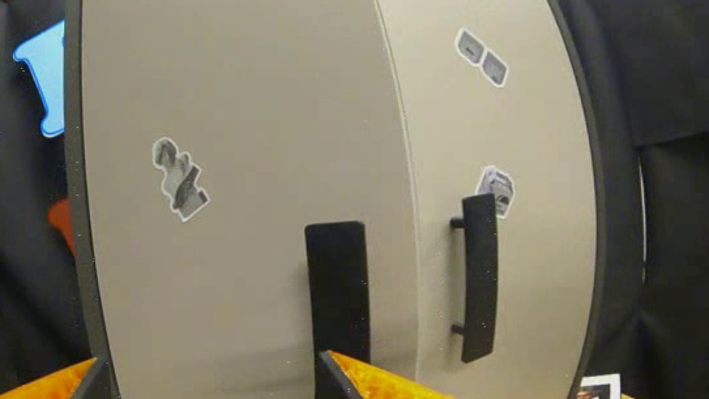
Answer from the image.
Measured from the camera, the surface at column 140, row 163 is 275mm away.
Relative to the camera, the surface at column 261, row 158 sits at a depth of 269mm.
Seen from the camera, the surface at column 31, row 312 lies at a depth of 768mm.
